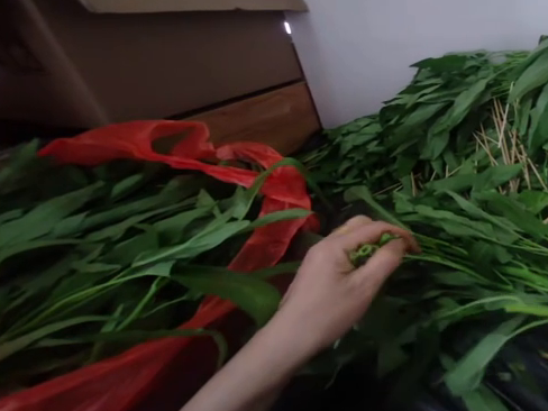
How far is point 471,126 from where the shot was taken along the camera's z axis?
0.50 metres

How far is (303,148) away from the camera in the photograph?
830 millimetres

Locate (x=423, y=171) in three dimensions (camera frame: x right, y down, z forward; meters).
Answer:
(0.225, -0.061, 0.562)

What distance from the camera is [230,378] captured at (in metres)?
0.27

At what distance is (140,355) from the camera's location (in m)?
0.32

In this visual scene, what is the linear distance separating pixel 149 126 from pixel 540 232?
16.40 inches

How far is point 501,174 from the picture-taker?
17.05 inches

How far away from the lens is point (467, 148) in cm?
51.7

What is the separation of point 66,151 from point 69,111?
10.1 centimetres

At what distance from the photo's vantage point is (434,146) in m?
0.52

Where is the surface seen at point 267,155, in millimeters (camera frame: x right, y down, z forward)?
(-9, -62, 380)

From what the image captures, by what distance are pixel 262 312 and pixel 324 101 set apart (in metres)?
0.67

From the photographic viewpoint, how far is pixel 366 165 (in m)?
0.65

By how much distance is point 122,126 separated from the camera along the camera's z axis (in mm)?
432

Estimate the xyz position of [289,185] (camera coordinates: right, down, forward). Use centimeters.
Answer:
(1.1, -2.3, 36.0)

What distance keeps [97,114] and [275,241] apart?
349mm

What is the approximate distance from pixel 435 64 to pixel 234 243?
1.502 ft
